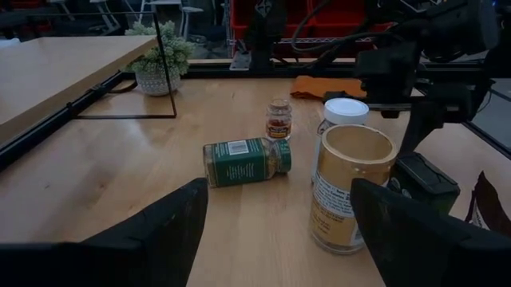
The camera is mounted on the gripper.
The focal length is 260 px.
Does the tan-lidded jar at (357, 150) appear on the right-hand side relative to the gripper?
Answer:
yes
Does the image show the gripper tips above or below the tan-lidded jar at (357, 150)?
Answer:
below
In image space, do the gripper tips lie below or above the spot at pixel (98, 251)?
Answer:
above
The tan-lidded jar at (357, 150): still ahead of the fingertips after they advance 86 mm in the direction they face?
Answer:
yes
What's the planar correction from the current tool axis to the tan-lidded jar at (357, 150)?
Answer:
right 77 mm / down 25 mm
